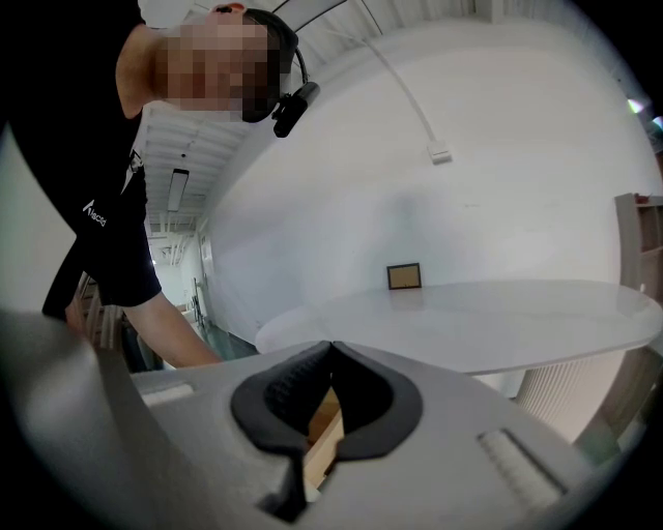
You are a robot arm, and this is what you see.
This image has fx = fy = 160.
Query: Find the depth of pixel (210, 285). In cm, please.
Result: It's 243.0 centimeters away.
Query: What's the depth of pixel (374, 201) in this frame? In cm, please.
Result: About 72.9 centimeters.
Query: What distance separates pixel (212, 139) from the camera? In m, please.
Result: That's 1.295 meters.
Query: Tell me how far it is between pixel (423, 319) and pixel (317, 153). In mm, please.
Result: About 1062 millimeters apart.
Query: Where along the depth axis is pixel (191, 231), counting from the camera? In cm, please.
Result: Close to 301.7 centimeters.
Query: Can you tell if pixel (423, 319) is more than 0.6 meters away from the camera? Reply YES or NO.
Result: NO
